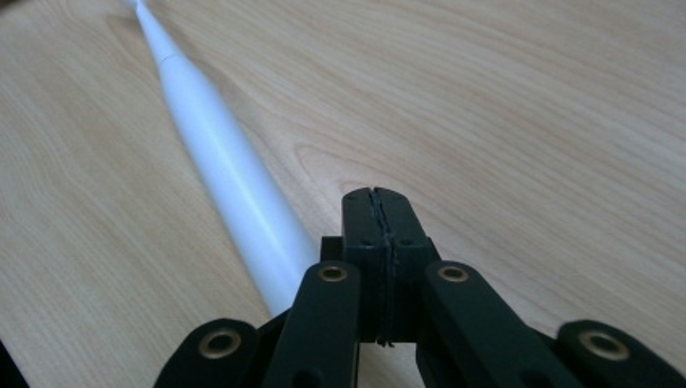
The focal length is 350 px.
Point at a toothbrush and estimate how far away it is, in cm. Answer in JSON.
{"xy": [272, 240], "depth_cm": 11.6}
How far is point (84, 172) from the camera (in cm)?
16.4
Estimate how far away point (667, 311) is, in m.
0.123
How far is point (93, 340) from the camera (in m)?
0.132
